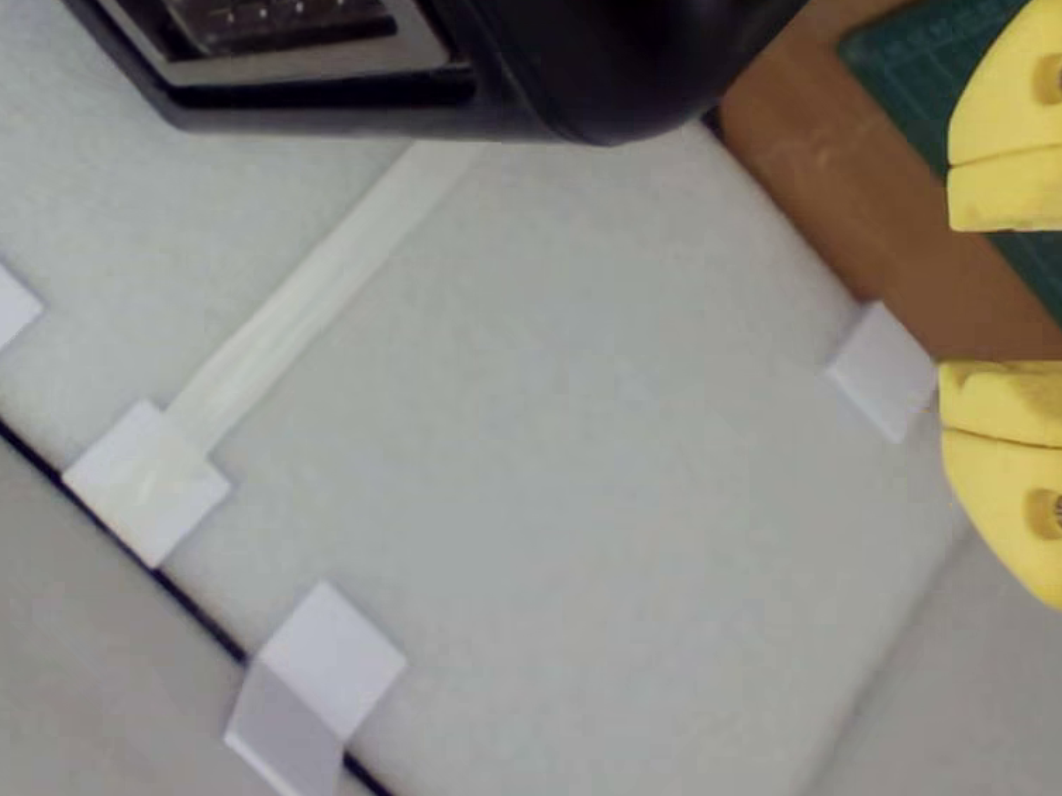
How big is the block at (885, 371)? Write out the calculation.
Real size ≈ 7.6 cm
Edges: (849, 335), (924, 410)
Size in pixels = √((924 - 849)² + (410 - 335)²) = 106 px
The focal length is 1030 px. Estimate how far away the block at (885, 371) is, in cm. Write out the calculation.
Distance = focal length · real size / size in pixels = 1030 · 7.6 / 106 = 73.8 cm
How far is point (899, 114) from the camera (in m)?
0.611
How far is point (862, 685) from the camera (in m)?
0.710
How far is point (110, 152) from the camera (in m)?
0.605
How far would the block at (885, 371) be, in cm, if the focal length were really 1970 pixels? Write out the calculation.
Distance = focal length · real size / size in pixels = 1970 · 7.6 / 106 = 141.2 cm
